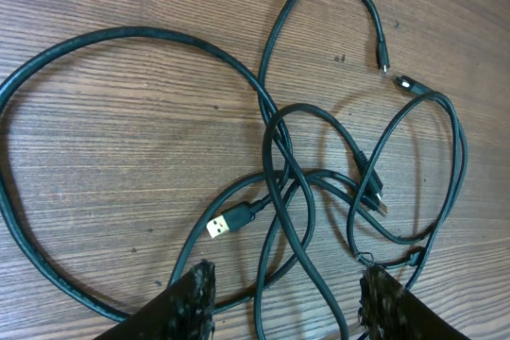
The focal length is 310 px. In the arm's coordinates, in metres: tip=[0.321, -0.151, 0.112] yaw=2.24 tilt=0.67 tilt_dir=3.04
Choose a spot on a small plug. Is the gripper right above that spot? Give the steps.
Small plug: pixel (238, 216)
Spot straight below the gripper: (203, 221)
Error right in the picture ~ 0.022 m
Error up in the picture ~ 0.003 m
Picture right, in the arm's axes = (cos(yaw), sin(yaw)) = (cos(2.24), sin(2.24)) = (-0.620, 0.784)
Picture up, in the arm's axes = (-sin(yaw), cos(yaw)) = (-0.784, -0.620)
Move = error right * picture right + error up * picture up = 0.022 * (-0.620, 0.784) + 0.003 * (-0.784, -0.620) = (-0.016, 0.015) m
Target = tip + move = (0.321, -0.151) + (-0.016, 0.015) = (0.305, -0.136) m
Length of the move = sqrt((-0.016)**2 + 0.015**2) = 0.022 m
Lined up (within 0.02 m)? 0.022 >= 0.02, so no
